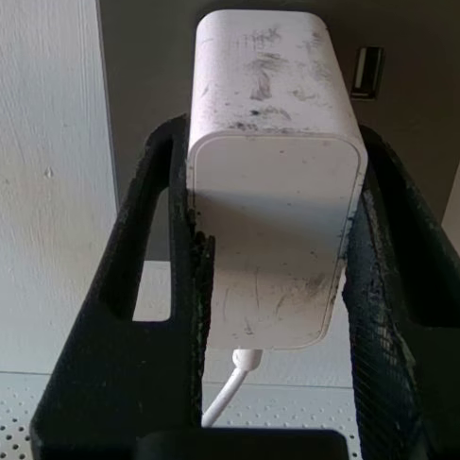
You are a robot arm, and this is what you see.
- Turn this picture upside down. Is the adapter at 274,157 then on the left or right of the wall socket at 146,6?
- left
- If you walked around to the far side and faced the camera, would the wall socket at 146,6 be on your left or right relative to the adapter at 274,157?
- right
- A graduated filter darkens the photo progressively toward its top edge. Which of the adapter at 274,157 or the wall socket at 146,6 gets darkened more?
- the wall socket
